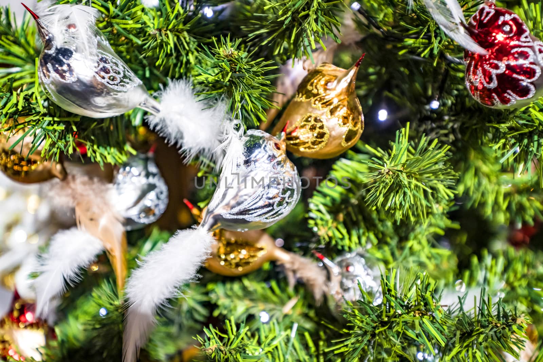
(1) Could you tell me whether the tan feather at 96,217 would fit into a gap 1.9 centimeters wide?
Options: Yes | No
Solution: No
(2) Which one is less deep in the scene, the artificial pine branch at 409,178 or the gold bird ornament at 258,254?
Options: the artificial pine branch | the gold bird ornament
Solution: the artificial pine branch
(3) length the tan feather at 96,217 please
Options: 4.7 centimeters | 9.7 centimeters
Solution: 9.7 centimeters
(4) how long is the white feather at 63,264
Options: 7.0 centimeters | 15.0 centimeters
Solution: 7.0 centimeters
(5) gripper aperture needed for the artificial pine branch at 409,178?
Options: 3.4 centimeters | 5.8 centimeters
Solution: 5.8 centimeters
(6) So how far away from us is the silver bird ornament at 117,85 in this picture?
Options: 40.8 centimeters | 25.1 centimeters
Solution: 25.1 centimeters
